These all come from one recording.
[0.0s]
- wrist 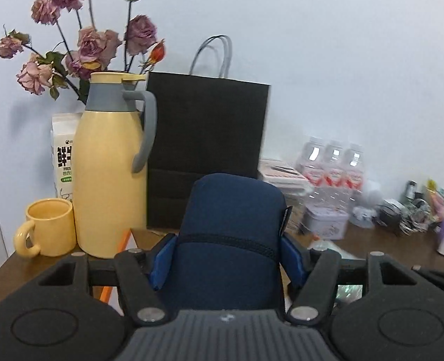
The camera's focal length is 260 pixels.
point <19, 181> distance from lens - 24.6 in
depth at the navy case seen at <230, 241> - 5.3 in
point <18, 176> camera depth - 24.5 in
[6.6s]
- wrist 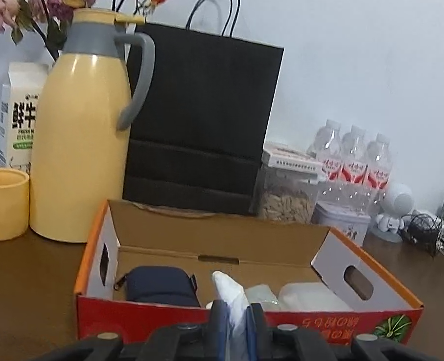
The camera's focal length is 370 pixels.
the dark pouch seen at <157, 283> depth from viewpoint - 14.3 in
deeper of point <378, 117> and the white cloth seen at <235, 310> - point <378, 117>
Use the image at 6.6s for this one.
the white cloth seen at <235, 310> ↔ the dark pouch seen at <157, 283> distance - 10.0 in
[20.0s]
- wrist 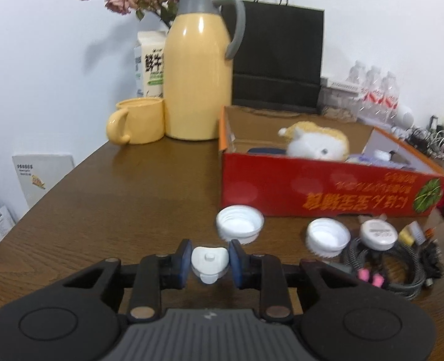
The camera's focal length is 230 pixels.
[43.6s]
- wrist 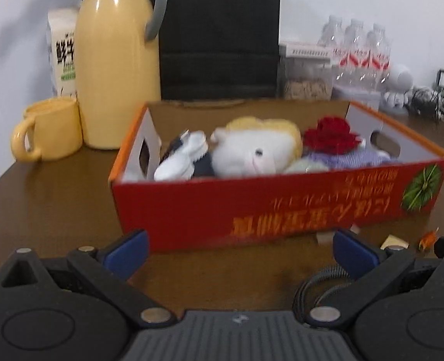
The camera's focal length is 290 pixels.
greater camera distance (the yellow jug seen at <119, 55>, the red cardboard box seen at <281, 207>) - the yellow jug
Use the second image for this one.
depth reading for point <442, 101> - 30.7 in
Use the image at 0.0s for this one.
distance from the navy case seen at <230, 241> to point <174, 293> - 1.6 in
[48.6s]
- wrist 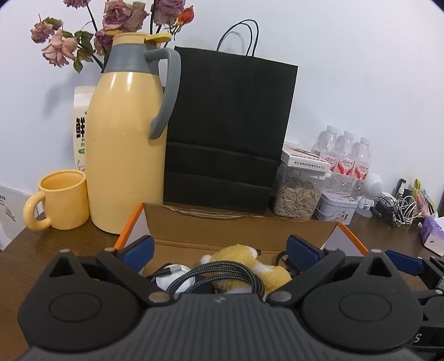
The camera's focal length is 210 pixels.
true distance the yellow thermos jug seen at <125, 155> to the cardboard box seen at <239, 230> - 7.8 in
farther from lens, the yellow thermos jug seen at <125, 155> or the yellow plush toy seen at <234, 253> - the yellow thermos jug
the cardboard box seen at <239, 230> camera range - 12.1 in
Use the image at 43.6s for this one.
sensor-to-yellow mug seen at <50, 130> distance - 14.7 in
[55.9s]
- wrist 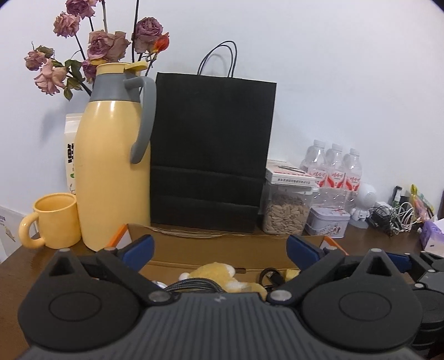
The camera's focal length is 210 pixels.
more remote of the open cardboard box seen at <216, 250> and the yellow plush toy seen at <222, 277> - the open cardboard box
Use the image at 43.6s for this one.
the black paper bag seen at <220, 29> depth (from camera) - 19.3 in
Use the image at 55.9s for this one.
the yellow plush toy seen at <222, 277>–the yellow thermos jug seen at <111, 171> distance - 8.3 in
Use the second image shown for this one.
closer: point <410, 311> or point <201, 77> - point <410, 311>
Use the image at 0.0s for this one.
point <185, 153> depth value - 21.2 in
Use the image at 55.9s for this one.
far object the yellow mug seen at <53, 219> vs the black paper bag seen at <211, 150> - the black paper bag
